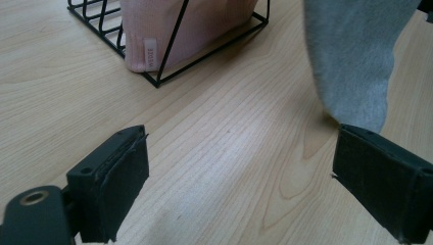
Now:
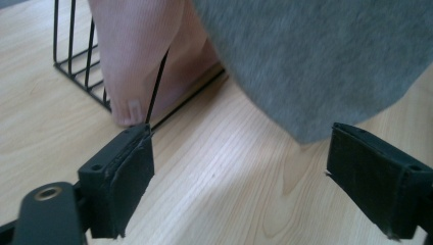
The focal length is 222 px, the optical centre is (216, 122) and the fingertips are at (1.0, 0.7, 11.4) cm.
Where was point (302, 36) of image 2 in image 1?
out of view
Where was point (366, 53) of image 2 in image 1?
out of view
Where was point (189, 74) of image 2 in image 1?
[216, 25]
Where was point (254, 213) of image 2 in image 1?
[271, 173]
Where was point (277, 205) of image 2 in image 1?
[296, 168]
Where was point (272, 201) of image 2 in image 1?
[290, 163]
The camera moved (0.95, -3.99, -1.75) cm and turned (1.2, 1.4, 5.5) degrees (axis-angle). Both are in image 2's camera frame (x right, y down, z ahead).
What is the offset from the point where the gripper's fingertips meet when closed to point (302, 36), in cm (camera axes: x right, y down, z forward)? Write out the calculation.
Same point in image 1: out of view, so can't triangulate
Depth by eye ≈ 14.4 cm
Right of the camera = (x − centre x) × depth / focal length = (302 − 216) × 14.4 / 222 = 5.6 cm
Down from the camera = (y − centre y) × depth / focal length = (36 − 122) × 14.4 / 222 = -5.6 cm
Offset = (right, down, depth) − fingertips = (5.6, -5.6, 14.4) − (1.0, 0.7, 11.4) = (4.6, -6.3, 3.0) cm
Would closing now pinch that exact spot? no
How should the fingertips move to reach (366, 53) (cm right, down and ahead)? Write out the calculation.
Same point in image 1: out of view, so can't triangulate
Depth by eye ≈ 15.6 cm
Right of the camera = (x − centre x) × depth / focal length = (366 − 216) × 15.6 / 222 = 10.5 cm
Down from the camera = (y − centre y) × depth / focal length = (53 − 122) × 15.6 / 222 = -4.8 cm
Offset = (right, down, depth) − fingertips = (10.5, -4.8, 15.6) − (1.0, 0.7, 11.4) = (9.5, -5.5, 4.2) cm
Would closing now pinch that exact spot? no
